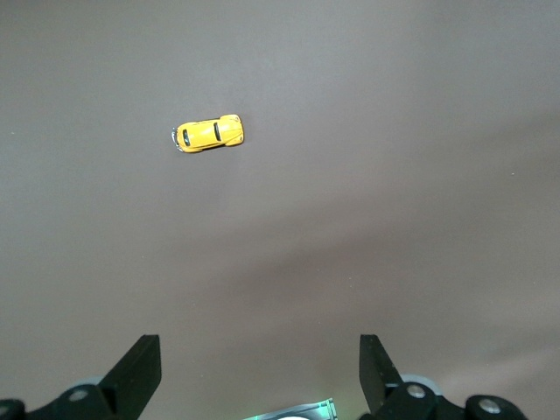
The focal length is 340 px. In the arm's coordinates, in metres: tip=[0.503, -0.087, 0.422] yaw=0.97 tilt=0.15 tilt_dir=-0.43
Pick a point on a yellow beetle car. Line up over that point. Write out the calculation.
Yellow beetle car: at (193, 137)
Where the gripper would land: (269, 190)
Gap right in the image ≈ -0.117 m
Gap up in the image ≈ 0.091 m
Image right, in the arm's axes = (cos(yaw), sin(yaw)) = (cos(0.97), sin(0.97)) = (0.565, 0.825)
Image up, in the arm's axes = (-sin(yaw), cos(yaw)) = (-0.825, 0.565)
Move = gap right · image right + gap up · image up = -0.117 · (0.565, 0.825) + 0.091 · (-0.825, 0.565) = (-0.141, -0.045) m
Goal = tip + move = (0.503, -0.087) + (-0.141, -0.045) = (0.362, -0.132) m
Distance to move = √((-0.141)² + (-0.045)²) = 0.148 m
Lined up already (within 0.02 m)? 0.148 ≥ 0.02, so no
